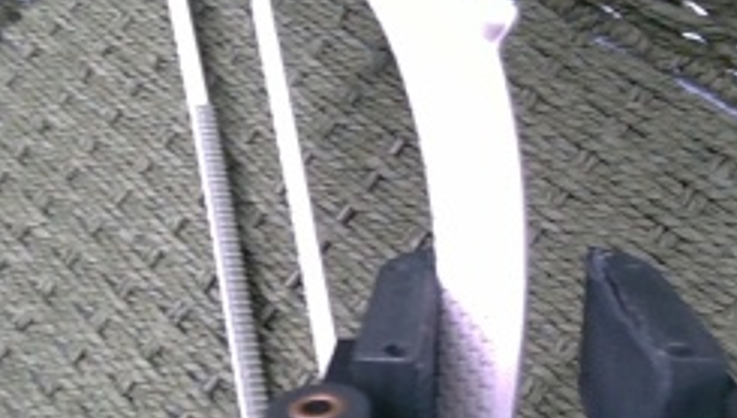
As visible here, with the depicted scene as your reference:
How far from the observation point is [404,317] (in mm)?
82

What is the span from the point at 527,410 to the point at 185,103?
0.155 metres

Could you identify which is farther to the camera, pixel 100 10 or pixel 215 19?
pixel 100 10

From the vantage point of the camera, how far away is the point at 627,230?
0.168 metres

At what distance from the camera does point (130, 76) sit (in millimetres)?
250

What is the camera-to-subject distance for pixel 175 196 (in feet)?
0.737

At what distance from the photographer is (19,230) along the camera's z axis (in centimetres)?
24.5

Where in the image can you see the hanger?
(470, 209)

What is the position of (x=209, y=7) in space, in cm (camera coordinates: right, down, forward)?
(-5.6, -7.2, 24.9)

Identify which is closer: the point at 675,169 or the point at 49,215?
the point at 675,169

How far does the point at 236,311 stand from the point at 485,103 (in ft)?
0.447

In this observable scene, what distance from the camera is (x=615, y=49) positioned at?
184 millimetres

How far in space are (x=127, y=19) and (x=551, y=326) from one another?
0.635 ft

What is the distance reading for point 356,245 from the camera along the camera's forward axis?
195mm

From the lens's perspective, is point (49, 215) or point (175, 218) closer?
point (175, 218)

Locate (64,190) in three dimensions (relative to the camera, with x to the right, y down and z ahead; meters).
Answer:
(-0.105, -0.006, 0.243)

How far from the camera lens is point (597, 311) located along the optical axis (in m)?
0.091

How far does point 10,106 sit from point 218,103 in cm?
8.9

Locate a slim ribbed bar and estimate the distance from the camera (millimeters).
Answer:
(215,190), 216 millimeters
